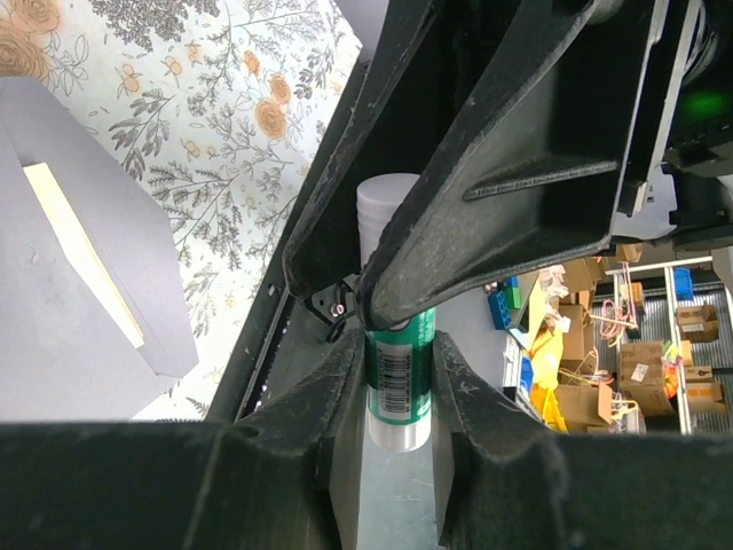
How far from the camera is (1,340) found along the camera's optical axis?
291mm

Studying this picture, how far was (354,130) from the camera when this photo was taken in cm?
12.2

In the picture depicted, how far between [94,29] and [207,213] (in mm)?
150

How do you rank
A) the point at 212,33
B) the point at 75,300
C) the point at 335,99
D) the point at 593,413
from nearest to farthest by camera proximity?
the point at 75,300 → the point at 212,33 → the point at 335,99 → the point at 593,413

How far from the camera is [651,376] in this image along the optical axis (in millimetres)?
3353

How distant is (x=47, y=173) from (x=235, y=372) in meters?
0.20

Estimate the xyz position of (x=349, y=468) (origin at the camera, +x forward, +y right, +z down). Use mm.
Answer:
(99, -3, 39)

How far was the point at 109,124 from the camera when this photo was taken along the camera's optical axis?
0.37 meters

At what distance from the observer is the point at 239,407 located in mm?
419

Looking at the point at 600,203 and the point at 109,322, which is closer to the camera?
the point at 600,203

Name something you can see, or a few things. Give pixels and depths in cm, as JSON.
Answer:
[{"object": "glue stick", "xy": [397, 401], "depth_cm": 13.6}]

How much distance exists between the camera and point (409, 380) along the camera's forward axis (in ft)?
0.43

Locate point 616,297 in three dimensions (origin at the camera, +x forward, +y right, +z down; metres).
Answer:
(3.851, 2.041, 0.181)

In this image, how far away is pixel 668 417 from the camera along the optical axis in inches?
131.04

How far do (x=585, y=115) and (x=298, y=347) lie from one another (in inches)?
15.44

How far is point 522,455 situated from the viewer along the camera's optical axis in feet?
0.13

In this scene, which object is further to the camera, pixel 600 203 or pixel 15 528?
pixel 600 203

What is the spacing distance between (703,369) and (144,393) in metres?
4.04
